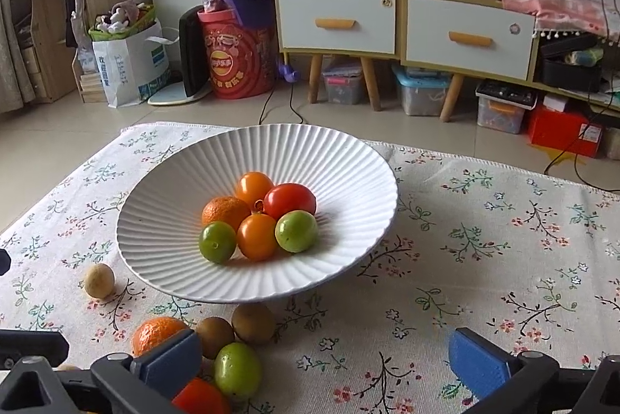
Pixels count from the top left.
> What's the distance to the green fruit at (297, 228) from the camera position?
25.2 cm.
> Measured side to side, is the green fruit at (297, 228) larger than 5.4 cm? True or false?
False.
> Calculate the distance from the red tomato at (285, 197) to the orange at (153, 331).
13.2 cm.
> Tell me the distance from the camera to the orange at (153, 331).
19.6 cm.
